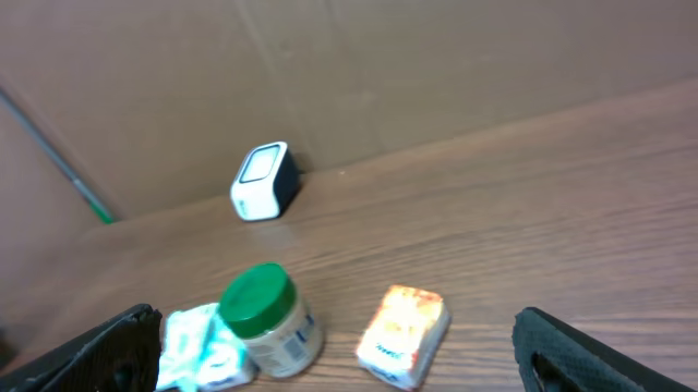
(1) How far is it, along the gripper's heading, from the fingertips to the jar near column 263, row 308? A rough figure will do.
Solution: 14 centimetres.
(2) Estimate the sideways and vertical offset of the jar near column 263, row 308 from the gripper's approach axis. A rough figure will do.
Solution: 7 centimetres left and 13 centimetres down.
